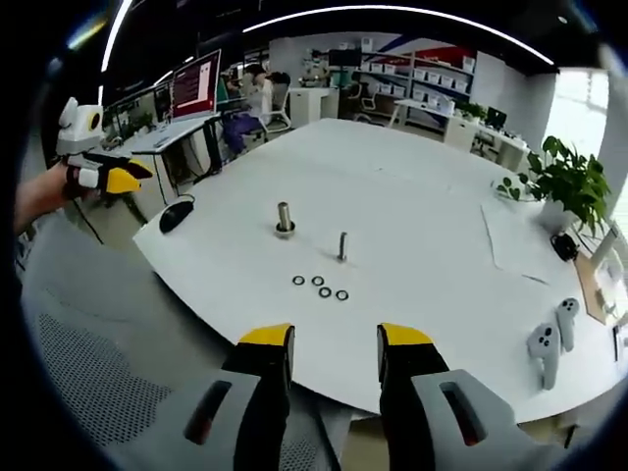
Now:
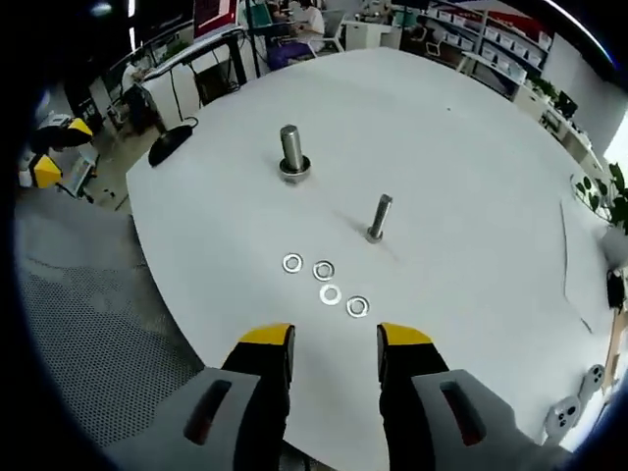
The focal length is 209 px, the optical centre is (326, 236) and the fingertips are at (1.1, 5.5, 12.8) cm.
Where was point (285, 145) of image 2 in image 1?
[281, 215]
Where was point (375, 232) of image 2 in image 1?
[341, 256]
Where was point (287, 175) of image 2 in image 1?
[282, 233]
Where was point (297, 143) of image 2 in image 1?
[287, 213]
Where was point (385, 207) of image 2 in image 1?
[344, 240]
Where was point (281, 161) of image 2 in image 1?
[276, 225]
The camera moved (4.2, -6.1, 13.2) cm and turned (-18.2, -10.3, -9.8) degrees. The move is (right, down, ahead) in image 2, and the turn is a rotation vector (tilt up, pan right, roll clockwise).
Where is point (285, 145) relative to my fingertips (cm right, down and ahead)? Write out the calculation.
In image 1: (281, 215)
Lens distortion: small
Without the rotation = (281, 215) rotated by (18.2, 10.3, 9.8) degrees = (328, 140)
Parallax in x = 328 - 285 = 43 px
Pixels from centre = 328 - 326 = 2 px
Depth = (focal length * move right - pixels from centre * move ahead) / parallax = (209 * 4.2 - 2 * 13.2) / 43 = (877.8 - 26.4) / 43 = 851.4 / 43 = 19.8 cm
Right of the camera: about -4.2 cm
Down from the camera: about -9.4 cm
From the fingertips = (right, down, depth) - fingertips = (-4.2, -9.4, 19.8) - (1.1, 5.5, 12.8) = (-5.3, -14.9, 7.0) cm
Between the fingers? no
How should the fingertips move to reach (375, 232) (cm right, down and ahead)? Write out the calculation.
In image 1: (341, 256)
Lens distortion: small
Without the rotation = (341, 256) rotated by (18.2, 10.3, 9.8) degrees = (383, 194)
Parallax in y = 194 - 232 = -38 px
Pixels from centre = 194 - 236 = -42 px
Depth = (focal length * move down - pixels from centre * move ahead) / parallax = (209 * (-6.1) - (-42) * 13.2) / (-38) = (-1274.9 - (-554.4)) / (-38) = -720.5 / (-38) = 19.0 cm
Right of the camera: about 4.5 cm
Down from the camera: about -0.5 cm
From the fingertips = (right, down, depth) - fingertips = (4.5, -0.5, 19.0) - (1.1, 5.5, 12.8) = (3.4, -6.0, 6.2) cm
Between the fingers? no
